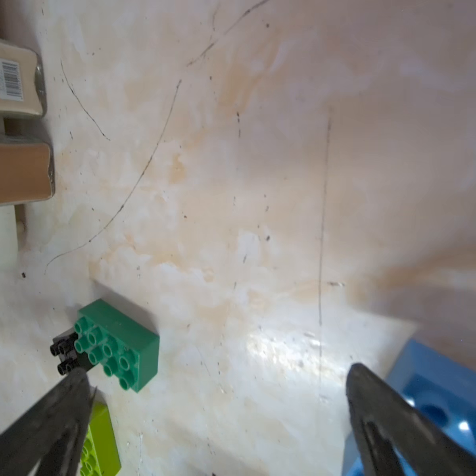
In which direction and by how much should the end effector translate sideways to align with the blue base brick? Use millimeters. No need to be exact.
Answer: Right: 78 millimetres.
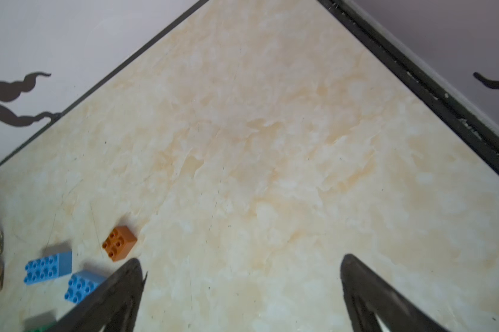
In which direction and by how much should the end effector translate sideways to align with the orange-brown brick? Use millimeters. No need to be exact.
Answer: Left: 172 millimetres.
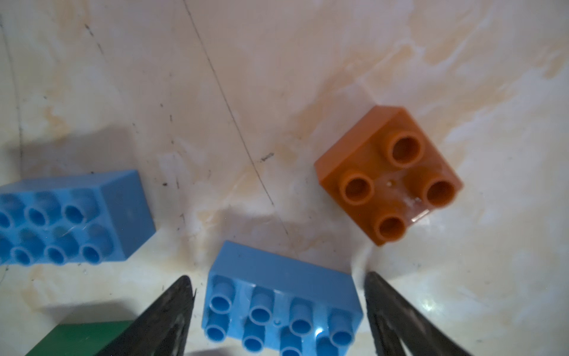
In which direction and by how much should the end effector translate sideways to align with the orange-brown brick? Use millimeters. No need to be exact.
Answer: Right: 32 millimetres.
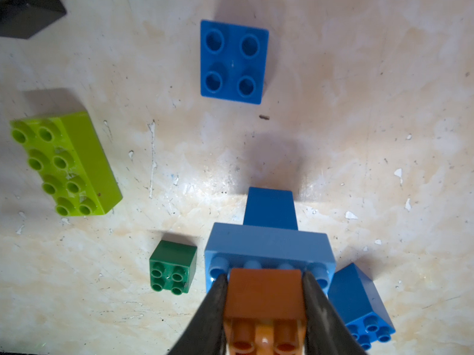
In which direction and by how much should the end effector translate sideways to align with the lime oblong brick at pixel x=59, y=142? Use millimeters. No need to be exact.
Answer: Left: 121 millimetres.
